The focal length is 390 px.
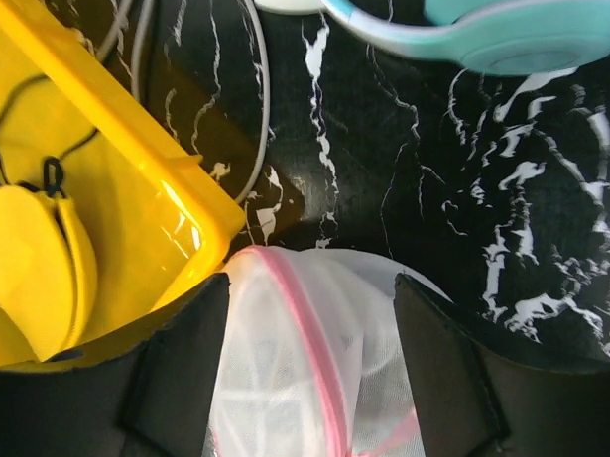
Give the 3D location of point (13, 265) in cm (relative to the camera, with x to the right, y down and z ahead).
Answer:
(-22.3, 2.8, 29.9)

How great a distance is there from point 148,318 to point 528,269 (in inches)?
7.94

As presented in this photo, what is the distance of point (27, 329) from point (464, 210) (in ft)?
1.10

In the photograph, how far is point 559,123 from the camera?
19.6cm

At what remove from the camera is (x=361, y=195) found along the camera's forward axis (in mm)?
240

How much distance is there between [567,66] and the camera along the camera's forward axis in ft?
0.54

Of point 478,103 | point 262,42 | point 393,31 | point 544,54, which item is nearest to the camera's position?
point 544,54

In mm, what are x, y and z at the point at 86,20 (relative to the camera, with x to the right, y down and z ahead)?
(-159, -151, 284)

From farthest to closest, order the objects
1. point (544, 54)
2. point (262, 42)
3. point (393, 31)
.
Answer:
point (262, 42), point (393, 31), point (544, 54)

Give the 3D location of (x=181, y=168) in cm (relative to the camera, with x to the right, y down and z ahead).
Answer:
(-7.1, -3.5, 22.4)

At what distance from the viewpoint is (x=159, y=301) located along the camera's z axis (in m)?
0.23

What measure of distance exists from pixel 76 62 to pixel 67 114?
0.07 meters

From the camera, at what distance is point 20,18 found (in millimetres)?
217

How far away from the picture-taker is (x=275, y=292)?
18.1 centimetres

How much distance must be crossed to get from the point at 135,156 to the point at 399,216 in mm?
153

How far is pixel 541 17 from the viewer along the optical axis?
0.444 ft

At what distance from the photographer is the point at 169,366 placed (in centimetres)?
8.9

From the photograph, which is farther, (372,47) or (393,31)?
(372,47)

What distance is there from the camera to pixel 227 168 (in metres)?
0.27

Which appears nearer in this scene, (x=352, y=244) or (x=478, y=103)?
(x=478, y=103)

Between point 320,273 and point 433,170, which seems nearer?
point 320,273

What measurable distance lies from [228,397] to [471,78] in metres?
0.21

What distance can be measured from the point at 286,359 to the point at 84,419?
11.6cm
